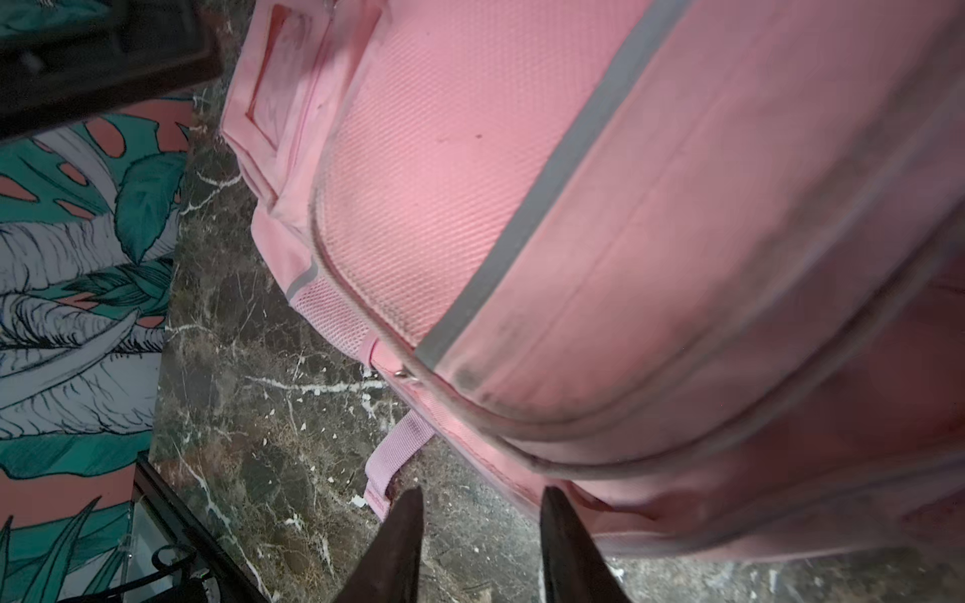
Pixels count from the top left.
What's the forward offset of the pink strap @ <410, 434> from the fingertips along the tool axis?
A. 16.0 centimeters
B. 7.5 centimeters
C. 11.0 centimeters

C. 11.0 centimeters

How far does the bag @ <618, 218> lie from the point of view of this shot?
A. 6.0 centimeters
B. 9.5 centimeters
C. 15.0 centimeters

B. 9.5 centimeters

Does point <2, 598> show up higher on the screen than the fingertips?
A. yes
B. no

B. no

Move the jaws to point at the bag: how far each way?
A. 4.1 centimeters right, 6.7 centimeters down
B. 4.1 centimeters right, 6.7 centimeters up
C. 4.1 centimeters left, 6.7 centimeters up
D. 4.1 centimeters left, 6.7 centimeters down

B. 4.1 centimeters right, 6.7 centimeters up

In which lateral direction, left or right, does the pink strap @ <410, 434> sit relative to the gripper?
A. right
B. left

B. left

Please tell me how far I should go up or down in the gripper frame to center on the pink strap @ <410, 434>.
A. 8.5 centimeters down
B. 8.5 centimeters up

A. 8.5 centimeters down

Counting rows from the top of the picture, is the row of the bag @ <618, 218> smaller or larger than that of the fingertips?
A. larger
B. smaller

B. smaller

